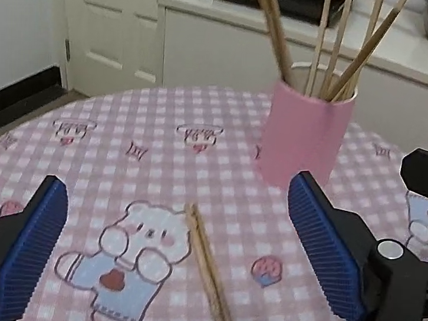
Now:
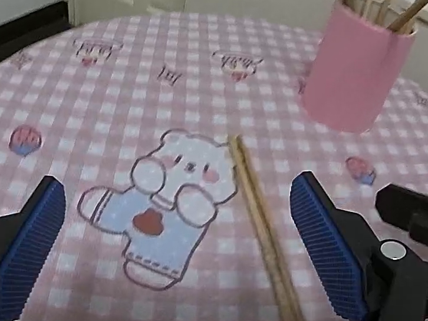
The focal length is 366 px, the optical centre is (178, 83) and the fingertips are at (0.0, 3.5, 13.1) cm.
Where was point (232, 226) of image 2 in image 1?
[183, 282]
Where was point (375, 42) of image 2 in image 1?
[313, 112]
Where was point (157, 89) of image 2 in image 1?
[125, 165]
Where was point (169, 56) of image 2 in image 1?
[137, 133]
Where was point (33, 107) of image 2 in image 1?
[18, 184]
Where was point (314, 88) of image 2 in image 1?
[267, 154]
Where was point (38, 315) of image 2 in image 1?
out of view
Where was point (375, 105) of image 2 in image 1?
[326, 165]
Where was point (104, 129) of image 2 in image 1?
[78, 203]
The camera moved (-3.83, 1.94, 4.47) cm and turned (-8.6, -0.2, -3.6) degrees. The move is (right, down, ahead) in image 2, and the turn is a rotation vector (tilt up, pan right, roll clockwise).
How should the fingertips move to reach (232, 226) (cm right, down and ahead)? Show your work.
Same point in image 1: (183, 282)
Lens distortion: too large to triangulate
Estimated depth: about 22.6 cm
Right of the camera: about 3.5 cm
Down from the camera: about 9.4 cm
Offset = (right, down, depth) - fingertips = (3.5, 9.4, 22.6) - (0.0, 3.5, 13.1) = (3.5, 5.9, 9.5) cm
Between the fingers? no
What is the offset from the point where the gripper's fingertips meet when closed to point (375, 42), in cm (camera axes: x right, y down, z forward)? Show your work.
Same point in image 1: (313, 112)
Lens distortion: too large to triangulate
Estimated depth: about 25.6 cm
Right of the camera: about 15.4 cm
Down from the camera: about -3.3 cm
Offset = (right, down, depth) - fingertips = (15.4, -3.3, 25.6) - (0.0, 3.5, 13.1) = (15.4, -6.8, 12.5) cm
Between the fingers? no
